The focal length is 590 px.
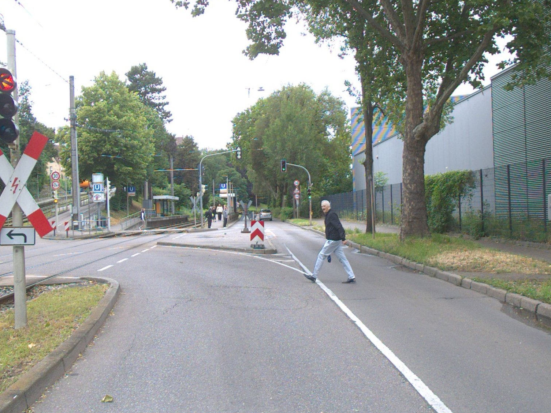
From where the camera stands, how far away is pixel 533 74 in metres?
15.4

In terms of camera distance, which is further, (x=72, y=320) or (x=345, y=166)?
(x=345, y=166)

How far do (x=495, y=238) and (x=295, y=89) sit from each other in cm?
5592

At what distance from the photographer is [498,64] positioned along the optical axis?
50.3ft

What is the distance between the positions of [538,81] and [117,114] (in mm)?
48980

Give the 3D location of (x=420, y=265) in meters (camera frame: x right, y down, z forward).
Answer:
(3.89, 1.50, 15.93)

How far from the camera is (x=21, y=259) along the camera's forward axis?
20.5 m

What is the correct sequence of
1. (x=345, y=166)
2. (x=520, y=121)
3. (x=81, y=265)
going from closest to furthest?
(x=81, y=265)
(x=520, y=121)
(x=345, y=166)

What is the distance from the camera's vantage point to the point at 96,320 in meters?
7.37

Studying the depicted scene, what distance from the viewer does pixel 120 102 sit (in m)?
59.2

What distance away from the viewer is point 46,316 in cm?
765

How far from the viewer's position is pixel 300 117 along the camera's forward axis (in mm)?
67797

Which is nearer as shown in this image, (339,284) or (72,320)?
(72,320)

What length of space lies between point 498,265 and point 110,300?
895cm

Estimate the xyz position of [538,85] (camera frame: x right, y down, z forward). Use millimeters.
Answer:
(6734, -2956, 15289)

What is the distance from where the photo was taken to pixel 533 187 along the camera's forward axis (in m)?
19.3

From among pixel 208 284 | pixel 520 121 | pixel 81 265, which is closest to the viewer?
pixel 208 284

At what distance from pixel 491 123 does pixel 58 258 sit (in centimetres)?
2215

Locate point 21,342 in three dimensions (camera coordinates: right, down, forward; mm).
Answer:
(-2764, 1406, 6359)

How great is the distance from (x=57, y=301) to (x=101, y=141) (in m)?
50.7

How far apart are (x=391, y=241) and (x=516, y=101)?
9.64 meters

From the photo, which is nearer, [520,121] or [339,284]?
[339,284]

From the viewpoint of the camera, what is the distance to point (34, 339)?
639 cm
